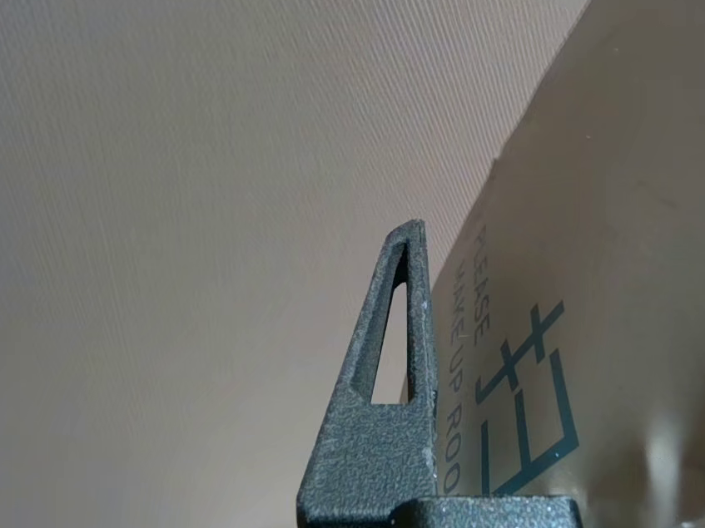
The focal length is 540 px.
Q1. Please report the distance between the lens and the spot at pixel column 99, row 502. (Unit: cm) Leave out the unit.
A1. 30.7

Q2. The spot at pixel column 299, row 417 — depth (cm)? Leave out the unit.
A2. 30.1

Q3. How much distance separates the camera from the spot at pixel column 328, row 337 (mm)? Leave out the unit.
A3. 262

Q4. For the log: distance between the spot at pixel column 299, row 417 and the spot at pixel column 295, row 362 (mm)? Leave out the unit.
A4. 55

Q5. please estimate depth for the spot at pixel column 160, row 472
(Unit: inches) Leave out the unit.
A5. 11.8

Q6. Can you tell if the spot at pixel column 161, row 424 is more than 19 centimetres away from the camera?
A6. Yes.

